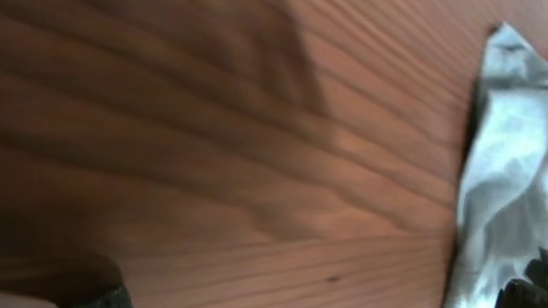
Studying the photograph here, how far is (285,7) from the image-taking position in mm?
132

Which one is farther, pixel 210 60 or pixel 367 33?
pixel 367 33

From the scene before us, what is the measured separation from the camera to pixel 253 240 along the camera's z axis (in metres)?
0.130

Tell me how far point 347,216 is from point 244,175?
0.059m

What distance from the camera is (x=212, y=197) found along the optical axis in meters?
0.117

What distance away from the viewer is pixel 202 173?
4.52 inches

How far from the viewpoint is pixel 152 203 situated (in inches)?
4.15

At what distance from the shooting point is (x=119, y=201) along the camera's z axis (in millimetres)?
100

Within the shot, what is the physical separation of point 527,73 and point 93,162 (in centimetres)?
30.3

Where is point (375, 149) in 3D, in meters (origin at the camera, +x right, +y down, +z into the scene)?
(0.046, -0.002, 0.175)

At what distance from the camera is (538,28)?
35.9 centimetres

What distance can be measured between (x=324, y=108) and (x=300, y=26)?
31 millimetres

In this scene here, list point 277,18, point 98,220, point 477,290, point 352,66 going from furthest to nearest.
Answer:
point 477,290, point 352,66, point 277,18, point 98,220

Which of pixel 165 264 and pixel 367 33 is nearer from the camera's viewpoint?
pixel 165 264

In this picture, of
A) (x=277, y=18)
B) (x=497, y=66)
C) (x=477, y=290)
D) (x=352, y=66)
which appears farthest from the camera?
(x=497, y=66)

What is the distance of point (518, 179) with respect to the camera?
0.256 meters

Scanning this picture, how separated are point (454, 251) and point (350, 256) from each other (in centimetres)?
12.1

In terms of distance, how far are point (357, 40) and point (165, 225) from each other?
0.105 m

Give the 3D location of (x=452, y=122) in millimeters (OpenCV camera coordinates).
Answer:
(109, -19, 231)

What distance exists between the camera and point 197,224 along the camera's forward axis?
115mm

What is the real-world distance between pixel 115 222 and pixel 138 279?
0.054 ft

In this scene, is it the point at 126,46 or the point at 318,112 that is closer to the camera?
the point at 126,46

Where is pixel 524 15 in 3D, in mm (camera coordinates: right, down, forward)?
(215, -119, 320)
